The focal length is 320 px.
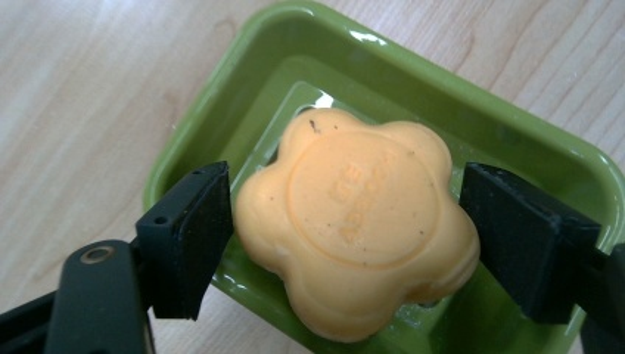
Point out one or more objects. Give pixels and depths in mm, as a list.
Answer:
- green dish (192,139): 102 mm
- orange flower-shaped soap (354,227): 67 mm

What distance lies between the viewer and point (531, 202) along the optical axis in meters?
0.066

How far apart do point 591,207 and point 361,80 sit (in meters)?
0.080

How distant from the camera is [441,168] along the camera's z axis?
7.3 centimetres

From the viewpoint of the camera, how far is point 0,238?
14.1cm

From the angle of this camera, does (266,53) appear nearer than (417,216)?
No

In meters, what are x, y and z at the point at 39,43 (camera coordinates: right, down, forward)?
(-0.129, -0.063, 0.150)

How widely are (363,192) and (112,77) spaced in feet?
0.445

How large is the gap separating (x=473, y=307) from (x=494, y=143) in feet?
0.181

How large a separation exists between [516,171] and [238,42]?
10.2 cm

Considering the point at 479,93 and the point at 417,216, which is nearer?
the point at 417,216

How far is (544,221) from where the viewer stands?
6.1 cm

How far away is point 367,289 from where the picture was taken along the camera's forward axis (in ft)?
0.211

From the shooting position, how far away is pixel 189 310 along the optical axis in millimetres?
67

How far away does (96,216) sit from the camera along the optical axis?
0.138 m

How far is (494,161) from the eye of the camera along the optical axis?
0.360 feet

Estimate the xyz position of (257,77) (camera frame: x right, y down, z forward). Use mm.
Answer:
(-19, -34, 110)

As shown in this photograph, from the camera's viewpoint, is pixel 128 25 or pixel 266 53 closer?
pixel 266 53
